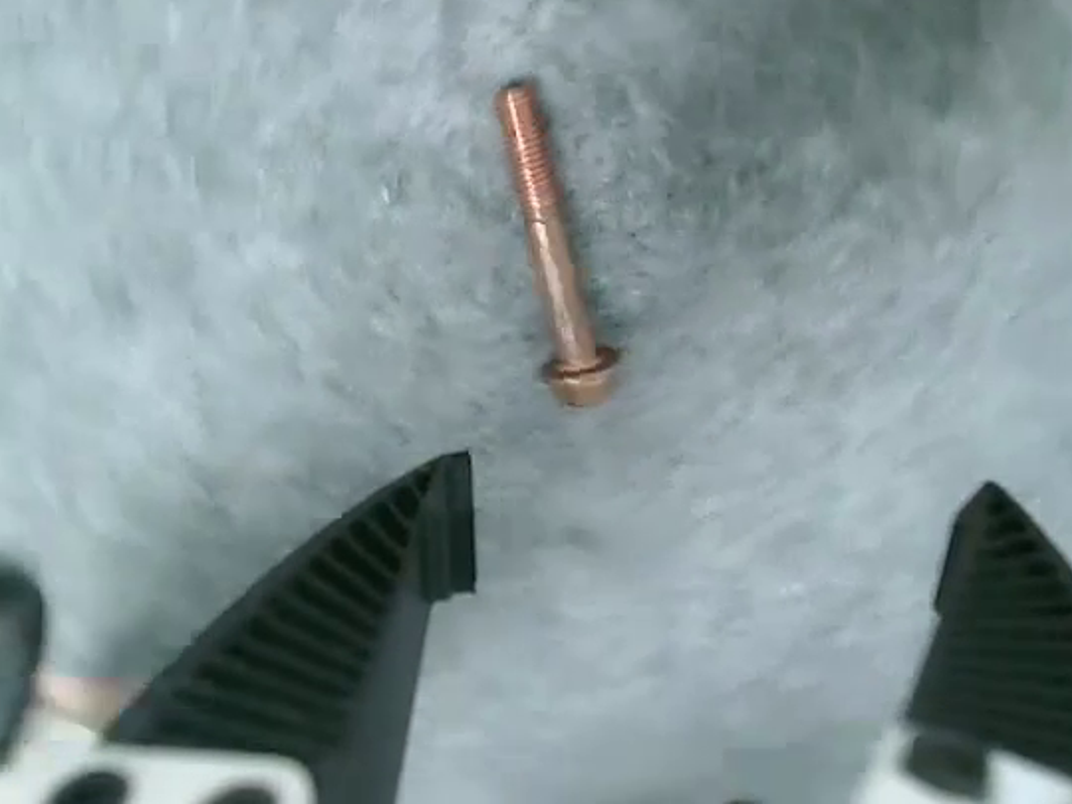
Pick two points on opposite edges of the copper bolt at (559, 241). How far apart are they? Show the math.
Physical size ≈ 8.1 cm
Opposite edges: (531, 81), (588, 404)
Size in pixels = √((588 - 531)² + (404 - 81)²) = 328 px
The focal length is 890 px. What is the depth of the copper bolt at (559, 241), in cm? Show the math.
Distance from the camera = focal length × physical size / size in pixels = 890 × 8.1 / 328 = 22.0 cm
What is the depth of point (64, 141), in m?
0.198
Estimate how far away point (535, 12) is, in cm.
19.7
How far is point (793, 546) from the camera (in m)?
0.253
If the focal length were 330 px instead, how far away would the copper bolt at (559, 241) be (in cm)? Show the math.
Distance from the camera = focal length × physical size / size in pixels = 330 × 8.1 / 328 = 8.1 cm
